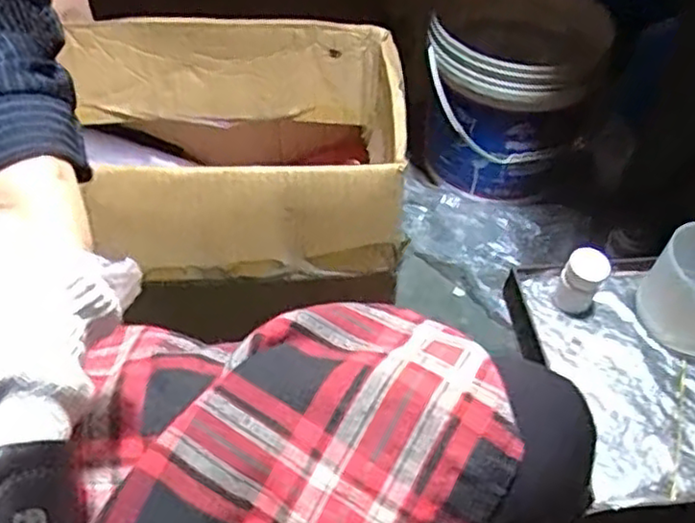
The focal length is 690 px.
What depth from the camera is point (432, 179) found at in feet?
3.677

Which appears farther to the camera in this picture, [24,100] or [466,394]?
[466,394]

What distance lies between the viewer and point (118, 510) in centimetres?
33.0

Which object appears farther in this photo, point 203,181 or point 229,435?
point 203,181

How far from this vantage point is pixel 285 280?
684mm

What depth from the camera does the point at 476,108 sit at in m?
0.945

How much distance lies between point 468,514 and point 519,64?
0.663m

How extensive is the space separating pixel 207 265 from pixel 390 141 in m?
0.272

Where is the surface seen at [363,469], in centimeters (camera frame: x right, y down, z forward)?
(0.8, 9.7, 32.7)

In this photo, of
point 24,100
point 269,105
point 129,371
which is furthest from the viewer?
point 269,105

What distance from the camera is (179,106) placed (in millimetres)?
869

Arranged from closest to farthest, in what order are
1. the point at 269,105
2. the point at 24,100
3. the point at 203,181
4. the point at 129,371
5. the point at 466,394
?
the point at 24,100 < the point at 466,394 < the point at 129,371 < the point at 203,181 < the point at 269,105

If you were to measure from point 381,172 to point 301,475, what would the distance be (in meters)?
0.355

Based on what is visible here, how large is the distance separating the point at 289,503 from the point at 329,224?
0.365 m

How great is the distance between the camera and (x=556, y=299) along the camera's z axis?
620 millimetres

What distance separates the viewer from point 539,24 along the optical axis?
99.5cm

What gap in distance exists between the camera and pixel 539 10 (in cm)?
99.1

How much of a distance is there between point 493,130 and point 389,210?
0.373 metres

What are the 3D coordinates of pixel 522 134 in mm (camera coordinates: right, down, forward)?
(245, -178, 943)

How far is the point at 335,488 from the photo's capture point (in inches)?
12.84

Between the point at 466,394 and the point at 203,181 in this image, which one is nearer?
the point at 466,394

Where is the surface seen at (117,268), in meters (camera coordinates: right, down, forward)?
(-0.092, 0.003, 0.286)

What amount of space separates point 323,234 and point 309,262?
35 mm
